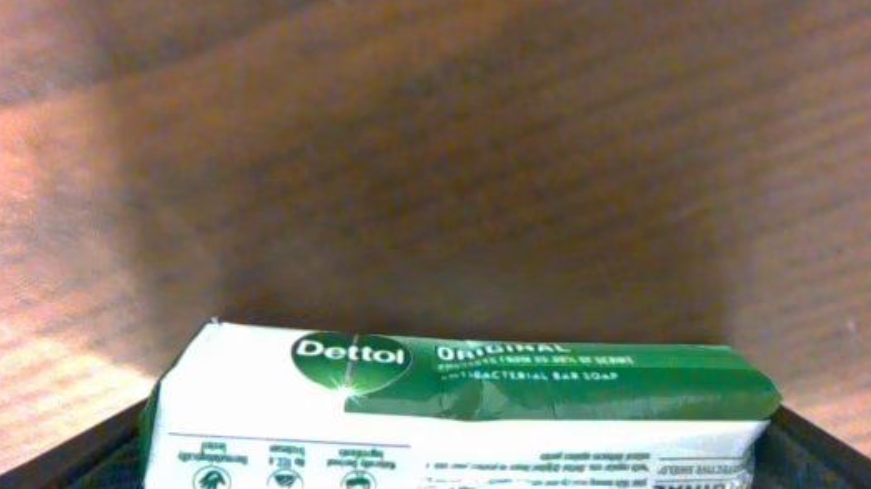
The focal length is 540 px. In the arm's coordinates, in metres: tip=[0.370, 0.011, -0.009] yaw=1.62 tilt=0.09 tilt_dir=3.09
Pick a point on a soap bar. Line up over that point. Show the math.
Soap bar: at (328, 428)
Going straight down, the gripper lands at: (458, 425)
Error right in the picture: about -0.017 m
Error up in the picture: about 0.016 m
Picture right, in the arm's axes = (cos(yaw), sin(yaw)) = (cos(1.62), sin(1.62)) = (-0.049, 0.999)
Picture up, in the arm's axes = (-sin(yaw), cos(yaw)) = (-0.999, -0.049)
Move = error right * picture right + error up * picture up = -0.017 * (-0.049, 0.999) + 0.016 * (-0.999, -0.049) = (-0.015, -0.018) m
Goal = tip + move = (0.370, 0.011) + (-0.015, -0.018) = (0.355, -0.007) m
Distance to move = sqrt((-0.015)^2 + (-0.018)^2) = 0.023 m
Lined up before moving (within 0.02 m)? 0.023 >= 0.02, so no
